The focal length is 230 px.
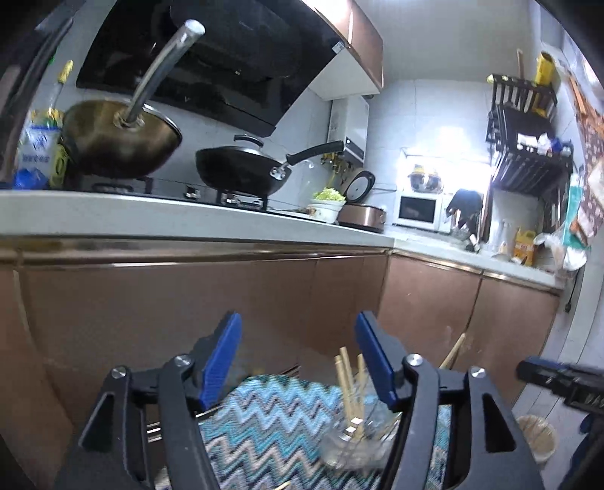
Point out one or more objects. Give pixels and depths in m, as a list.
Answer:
- holder [355, 441]: 0.217 m

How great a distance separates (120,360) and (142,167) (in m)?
0.39

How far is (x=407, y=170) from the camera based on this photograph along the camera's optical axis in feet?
4.78

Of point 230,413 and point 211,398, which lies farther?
point 230,413

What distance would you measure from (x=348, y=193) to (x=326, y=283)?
105.0cm

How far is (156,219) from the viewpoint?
0.796 ft

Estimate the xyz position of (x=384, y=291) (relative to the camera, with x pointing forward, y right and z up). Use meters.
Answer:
(1.042, 0.407, -0.178)

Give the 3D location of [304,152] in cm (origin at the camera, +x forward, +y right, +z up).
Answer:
(57.5, 1.4, 27.1)

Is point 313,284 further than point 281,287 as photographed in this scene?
Yes

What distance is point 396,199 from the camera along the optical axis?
1.50 meters

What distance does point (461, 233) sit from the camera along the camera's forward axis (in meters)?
1.16

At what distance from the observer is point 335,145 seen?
0.54m

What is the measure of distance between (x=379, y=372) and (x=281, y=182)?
67.1cm

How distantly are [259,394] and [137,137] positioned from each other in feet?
1.81

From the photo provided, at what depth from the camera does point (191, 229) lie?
11.16 inches

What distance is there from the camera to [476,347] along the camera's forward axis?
74.2 centimetres

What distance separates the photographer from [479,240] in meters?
1.08

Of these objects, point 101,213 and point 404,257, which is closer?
point 101,213
